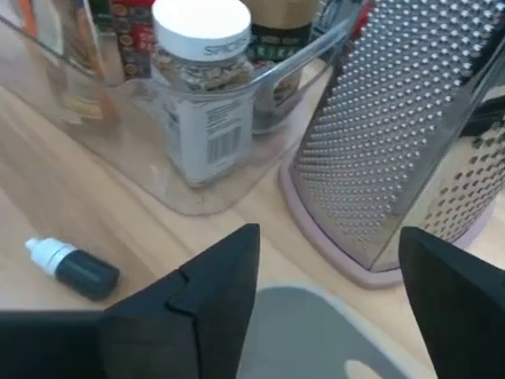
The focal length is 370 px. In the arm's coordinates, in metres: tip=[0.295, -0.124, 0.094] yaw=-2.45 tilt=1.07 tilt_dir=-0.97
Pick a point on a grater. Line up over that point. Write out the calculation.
Grater: at (443, 103)
Where the gripper would land: (285, 347)
Offset right in the image ≈ 0.039 m
Offset up in the image ≈ 0.053 m
Image right, in the arm's axes = (cos(yaw), sin(yaw)) = (cos(-2.45), sin(-2.45)) = (-0.770, -0.638)
Image up, in the arm's axes = (-sin(yaw), cos(yaw)) = (0.638, -0.770)
Move = offset right · image right + offset up · image up = 0.039 · (-0.770, -0.638) + 0.053 · (0.638, -0.770) = (0.004, -0.066) m
Target = tip + move = (0.295, -0.124) + (0.004, -0.066) = (0.299, -0.190) m
Distance to move = √(0.004² + (-0.066)²) = 0.066 m
Lined up to begin with (within 0.02 m)? 0.066 ≥ 0.02, so no
